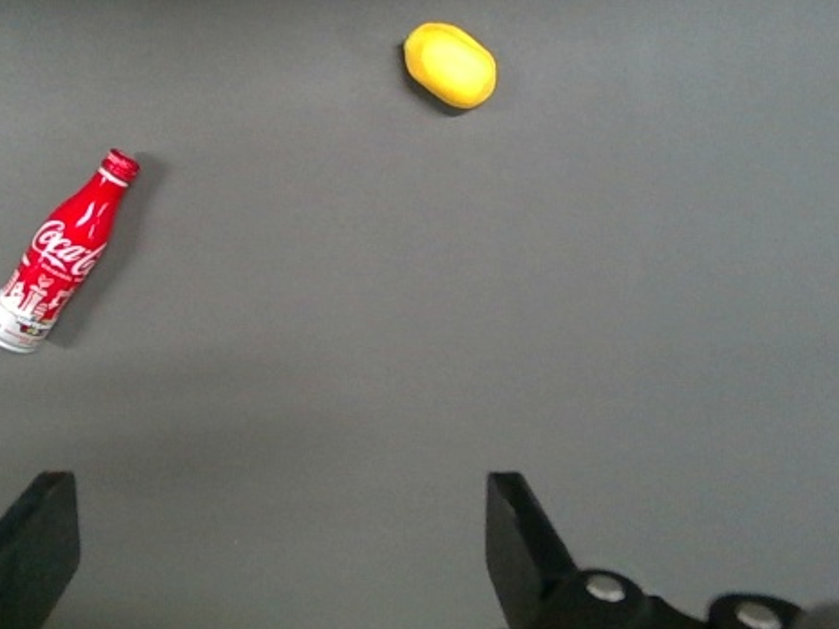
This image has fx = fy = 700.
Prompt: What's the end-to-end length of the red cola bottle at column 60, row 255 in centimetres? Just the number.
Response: 19.2

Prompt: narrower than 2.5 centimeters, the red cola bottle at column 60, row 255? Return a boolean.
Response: False

